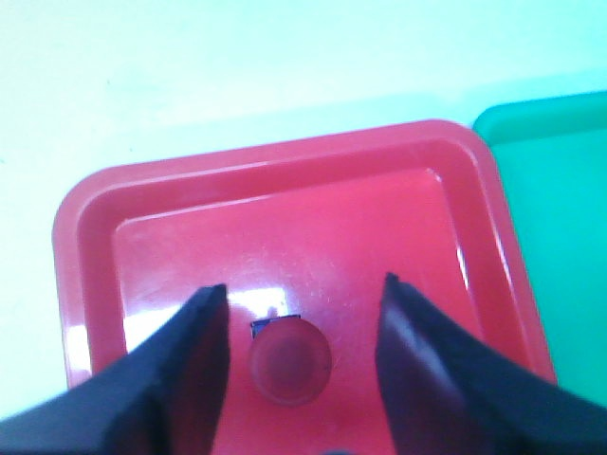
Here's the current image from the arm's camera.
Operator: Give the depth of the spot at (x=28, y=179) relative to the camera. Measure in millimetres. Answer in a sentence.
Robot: The spot at (x=28, y=179) is at a depth of 280 millimetres.
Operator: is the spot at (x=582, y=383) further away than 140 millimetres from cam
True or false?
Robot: True.
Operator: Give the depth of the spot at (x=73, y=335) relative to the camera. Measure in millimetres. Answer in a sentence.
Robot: Seen from the camera, the spot at (x=73, y=335) lies at a depth of 236 millimetres.
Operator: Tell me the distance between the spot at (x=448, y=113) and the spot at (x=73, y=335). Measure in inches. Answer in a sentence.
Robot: The 3D distance between the spot at (x=448, y=113) and the spot at (x=73, y=335) comes to 10.6 inches.
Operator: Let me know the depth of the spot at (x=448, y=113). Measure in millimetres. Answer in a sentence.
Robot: The spot at (x=448, y=113) sits 328 millimetres from the camera.
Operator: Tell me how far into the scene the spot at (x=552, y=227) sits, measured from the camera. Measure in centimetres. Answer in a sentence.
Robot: The depth of the spot at (x=552, y=227) is 31.9 centimetres.
